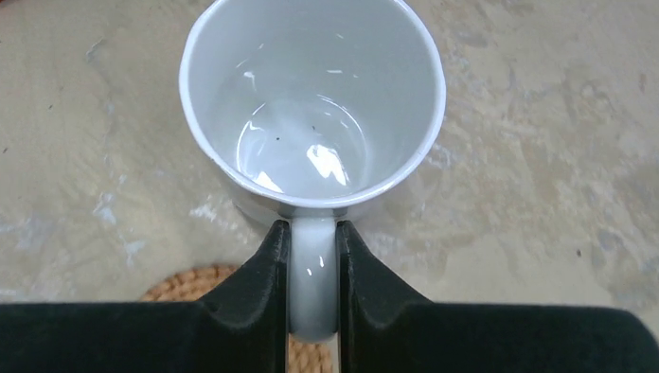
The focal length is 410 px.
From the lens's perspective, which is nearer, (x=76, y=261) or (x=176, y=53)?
(x=76, y=261)

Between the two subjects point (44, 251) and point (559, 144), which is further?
point (559, 144)

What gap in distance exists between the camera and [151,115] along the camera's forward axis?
0.717 ft

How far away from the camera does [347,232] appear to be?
12.6 cm

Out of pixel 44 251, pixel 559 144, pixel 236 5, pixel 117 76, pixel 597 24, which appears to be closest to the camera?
pixel 236 5

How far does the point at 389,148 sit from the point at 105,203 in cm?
14.6

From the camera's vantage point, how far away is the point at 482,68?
0.820ft

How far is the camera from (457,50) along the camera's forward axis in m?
0.250

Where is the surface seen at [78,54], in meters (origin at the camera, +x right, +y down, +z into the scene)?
(-0.138, -0.072, 0.220)

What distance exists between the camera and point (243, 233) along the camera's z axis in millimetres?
211

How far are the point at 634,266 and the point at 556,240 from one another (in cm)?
4.8

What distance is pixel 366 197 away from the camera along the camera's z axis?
0.412 feet

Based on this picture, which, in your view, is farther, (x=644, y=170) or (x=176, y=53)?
(x=644, y=170)

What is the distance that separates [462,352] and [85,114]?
0.766ft

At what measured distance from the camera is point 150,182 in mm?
211

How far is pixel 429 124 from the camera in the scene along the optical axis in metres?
0.134

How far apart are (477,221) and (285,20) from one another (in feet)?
0.486

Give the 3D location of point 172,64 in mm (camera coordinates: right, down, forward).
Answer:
(-87, -68, 226)

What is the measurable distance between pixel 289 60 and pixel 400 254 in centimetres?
11.5

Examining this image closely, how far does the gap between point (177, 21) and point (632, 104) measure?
0.280 m

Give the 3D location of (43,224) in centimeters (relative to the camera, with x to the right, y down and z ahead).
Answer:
(-14.3, 1.9, 20.0)

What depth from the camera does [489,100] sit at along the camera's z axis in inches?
9.68

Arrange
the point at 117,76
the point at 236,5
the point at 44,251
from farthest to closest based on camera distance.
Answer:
the point at 117,76, the point at 44,251, the point at 236,5
